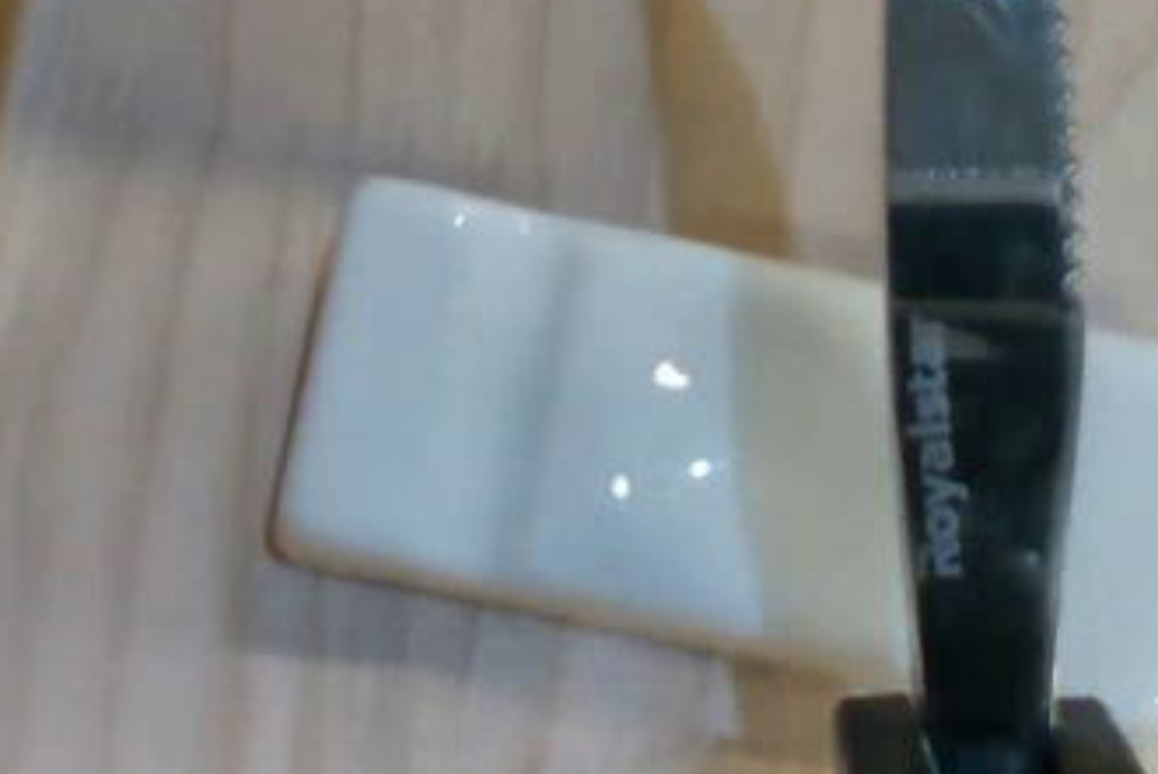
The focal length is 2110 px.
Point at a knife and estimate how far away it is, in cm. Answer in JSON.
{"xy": [988, 327], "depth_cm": 15.8}
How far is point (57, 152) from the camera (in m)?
0.264
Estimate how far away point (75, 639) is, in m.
0.253
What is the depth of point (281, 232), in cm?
26.2
